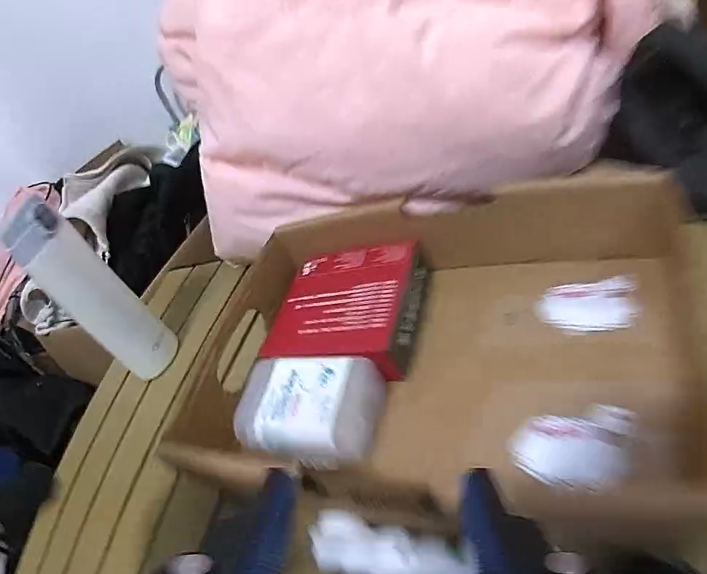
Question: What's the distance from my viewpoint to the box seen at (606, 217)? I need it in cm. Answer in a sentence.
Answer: Measured from the camera, the box seen at (606, 217) is 26.2 centimeters away.

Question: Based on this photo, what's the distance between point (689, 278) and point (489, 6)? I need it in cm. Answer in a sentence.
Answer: The Euclidean distance from point (689, 278) to point (489, 6) measures 24.9 centimeters.

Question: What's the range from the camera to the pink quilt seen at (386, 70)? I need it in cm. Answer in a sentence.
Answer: The distance from the camera to the pink quilt seen at (386, 70) is 29.2 centimeters.

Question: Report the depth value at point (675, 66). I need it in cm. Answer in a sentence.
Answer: The scene depth at point (675, 66) is 25.2 centimeters.

